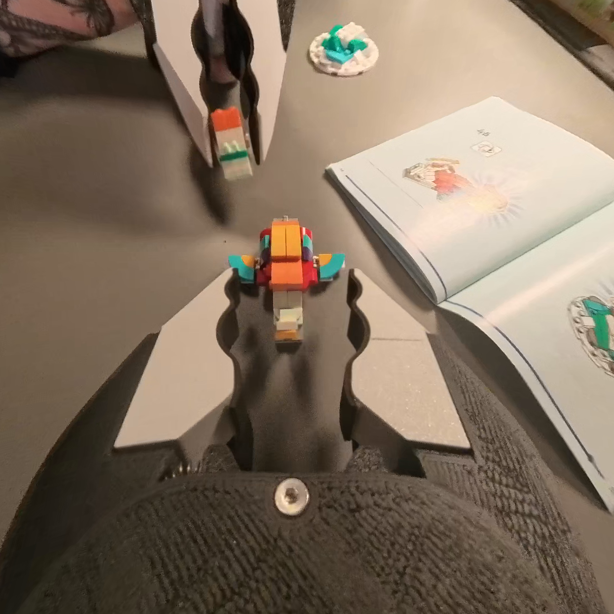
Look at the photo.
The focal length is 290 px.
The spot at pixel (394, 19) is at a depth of 0.292 m.
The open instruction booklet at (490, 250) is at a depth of 0.182 m.
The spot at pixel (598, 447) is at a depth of 0.149 m.
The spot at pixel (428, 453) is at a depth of 0.063 m.
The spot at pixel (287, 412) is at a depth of 0.151 m.
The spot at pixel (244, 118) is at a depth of 0.226 m.
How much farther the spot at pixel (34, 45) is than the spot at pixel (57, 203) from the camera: 0.043 m.
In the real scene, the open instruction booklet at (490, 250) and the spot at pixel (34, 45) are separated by 0.405 m, point to point.
